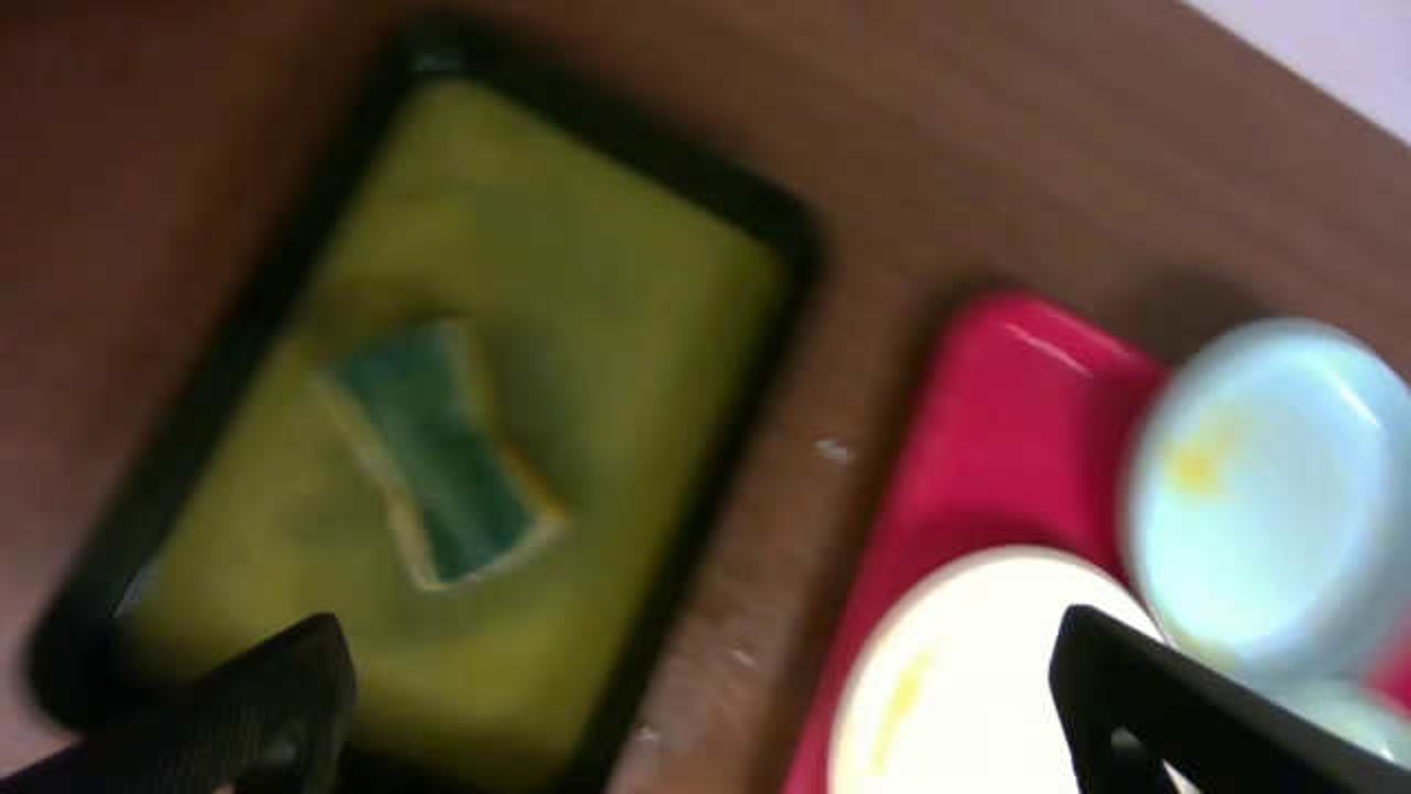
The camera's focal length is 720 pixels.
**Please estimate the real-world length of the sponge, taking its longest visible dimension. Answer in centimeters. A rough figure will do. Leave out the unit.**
10

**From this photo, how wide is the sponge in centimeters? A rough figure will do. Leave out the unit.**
5

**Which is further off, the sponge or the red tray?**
red tray

